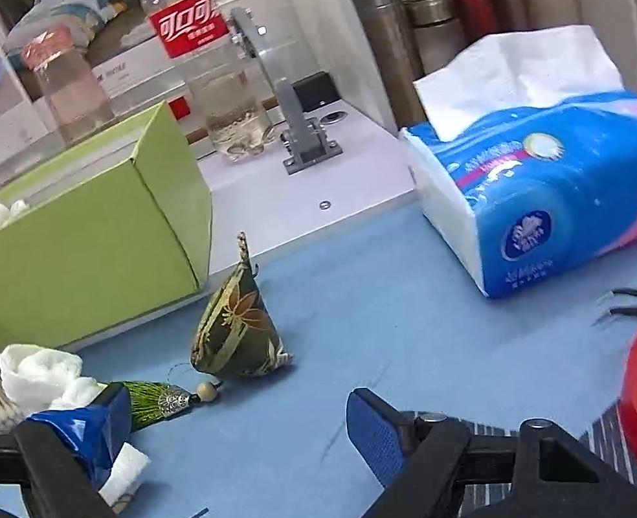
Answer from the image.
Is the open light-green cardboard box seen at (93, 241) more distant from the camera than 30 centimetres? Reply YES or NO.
NO
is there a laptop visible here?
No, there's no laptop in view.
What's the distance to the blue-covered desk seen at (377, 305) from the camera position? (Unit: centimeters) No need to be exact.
25
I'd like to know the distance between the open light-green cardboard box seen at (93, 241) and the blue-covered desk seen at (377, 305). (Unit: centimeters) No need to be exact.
16
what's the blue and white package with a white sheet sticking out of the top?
It's a soft pack of tissues.
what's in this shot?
A cluttered blue work surface with an open green box, a pack of tissues, a small patterned pouch with a tassel, and bottles behind, with black gripper parts along the bottom edge.
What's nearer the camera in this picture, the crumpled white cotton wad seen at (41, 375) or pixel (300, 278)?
crumpled white cotton wad seen at (41, 375)
